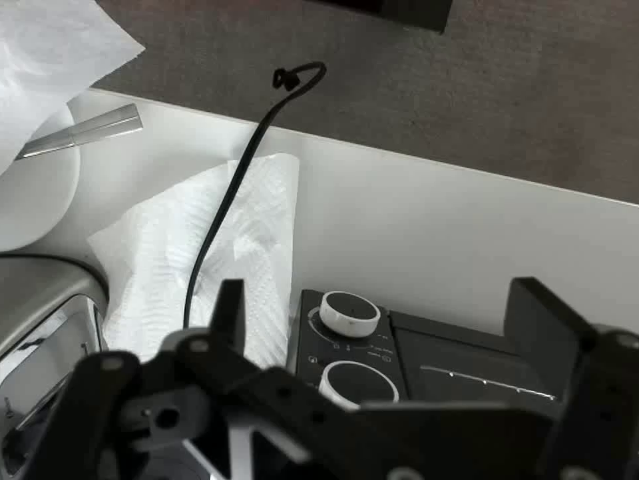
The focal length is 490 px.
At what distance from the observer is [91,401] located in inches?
3.64

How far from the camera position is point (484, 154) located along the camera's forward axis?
117.0 cm

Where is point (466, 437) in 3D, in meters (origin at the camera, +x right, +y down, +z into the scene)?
(0.026, 0.036, 0.090)

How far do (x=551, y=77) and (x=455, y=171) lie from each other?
877mm

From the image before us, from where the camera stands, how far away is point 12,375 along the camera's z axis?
0.922 ft

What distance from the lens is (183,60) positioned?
111.6cm

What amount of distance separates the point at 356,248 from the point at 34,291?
249 millimetres

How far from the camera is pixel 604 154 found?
116.7cm

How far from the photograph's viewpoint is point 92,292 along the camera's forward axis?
375mm

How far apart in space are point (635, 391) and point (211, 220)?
33.5cm

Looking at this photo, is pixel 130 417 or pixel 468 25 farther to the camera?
pixel 468 25

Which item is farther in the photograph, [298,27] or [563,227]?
[298,27]

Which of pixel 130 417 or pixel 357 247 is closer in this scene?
pixel 130 417

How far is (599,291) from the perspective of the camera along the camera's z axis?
1.403 ft

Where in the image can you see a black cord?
(234,187)

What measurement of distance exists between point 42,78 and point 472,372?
37.6cm

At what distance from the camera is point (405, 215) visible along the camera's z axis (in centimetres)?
40.8

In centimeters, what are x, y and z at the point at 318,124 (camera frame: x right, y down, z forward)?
(-0.4, -27.1, 115.0)
